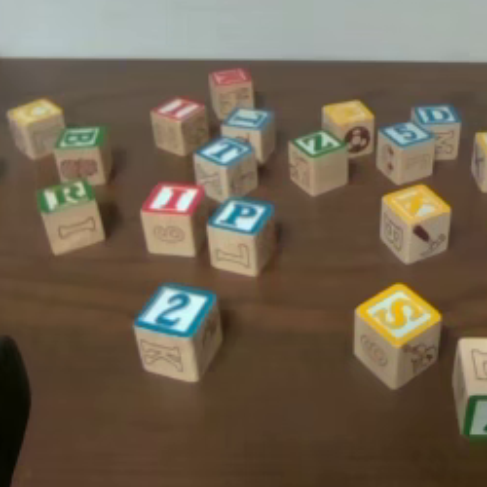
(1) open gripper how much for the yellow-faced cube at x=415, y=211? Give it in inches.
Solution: 1.5 inches
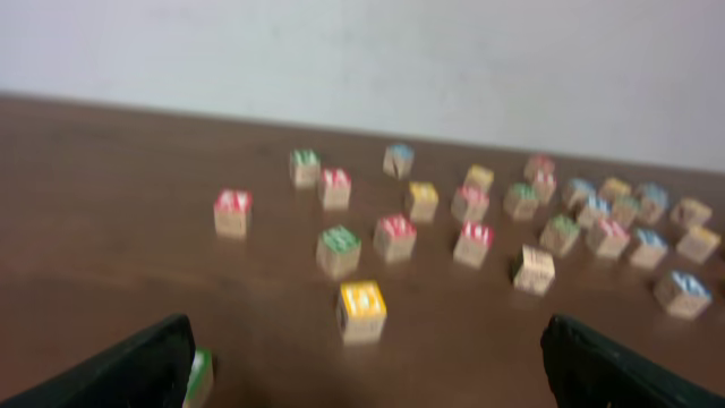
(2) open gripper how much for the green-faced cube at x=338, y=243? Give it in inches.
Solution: 1.8 inches
